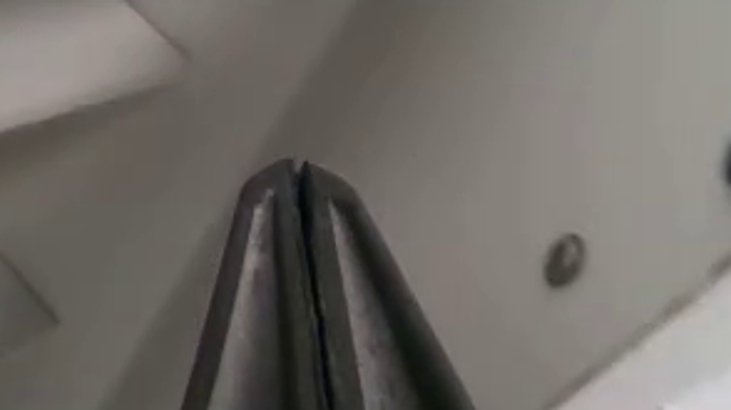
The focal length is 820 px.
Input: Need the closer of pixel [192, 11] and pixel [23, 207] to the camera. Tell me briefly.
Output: pixel [192, 11]
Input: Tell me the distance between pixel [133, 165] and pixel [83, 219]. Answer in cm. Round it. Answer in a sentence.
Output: It's about 6 cm.
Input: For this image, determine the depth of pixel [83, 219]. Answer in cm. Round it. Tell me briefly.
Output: Close to 45 cm.
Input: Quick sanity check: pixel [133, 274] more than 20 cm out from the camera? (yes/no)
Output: Yes
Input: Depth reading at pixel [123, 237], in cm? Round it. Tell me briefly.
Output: Approximately 44 cm.
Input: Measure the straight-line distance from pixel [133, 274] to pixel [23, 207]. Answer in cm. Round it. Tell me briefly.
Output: 9 cm
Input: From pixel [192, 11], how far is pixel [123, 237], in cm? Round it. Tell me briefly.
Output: Roughly 14 cm.
